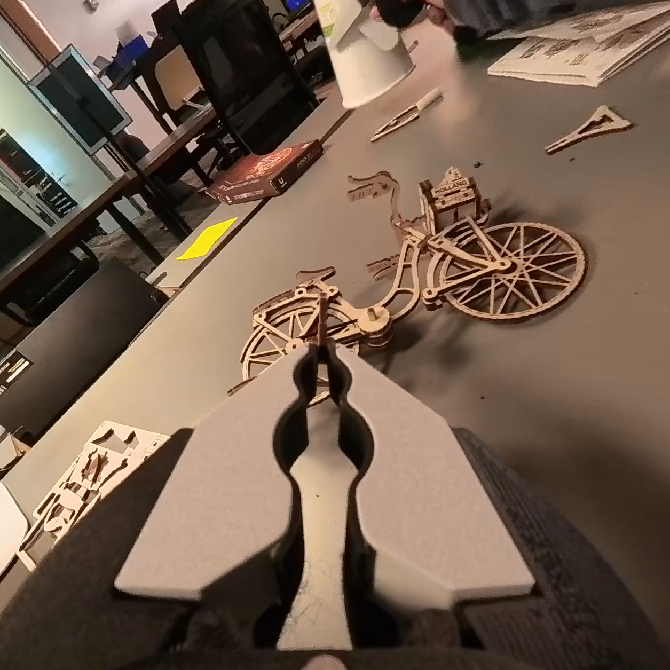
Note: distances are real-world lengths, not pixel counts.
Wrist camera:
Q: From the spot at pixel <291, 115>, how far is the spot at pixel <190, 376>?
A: Straight line: 225.7 cm.
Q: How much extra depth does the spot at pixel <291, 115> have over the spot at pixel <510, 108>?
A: 193.2 cm, approximately.
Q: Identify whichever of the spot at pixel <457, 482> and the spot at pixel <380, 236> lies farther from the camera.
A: The farther one is the spot at pixel <380, 236>.
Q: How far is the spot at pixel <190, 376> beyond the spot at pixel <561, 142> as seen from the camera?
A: by 5.3 cm
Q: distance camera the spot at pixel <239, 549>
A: About 6.5 cm.
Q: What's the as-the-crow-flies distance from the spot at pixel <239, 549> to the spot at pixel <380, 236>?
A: Around 30.6 cm, point to point.
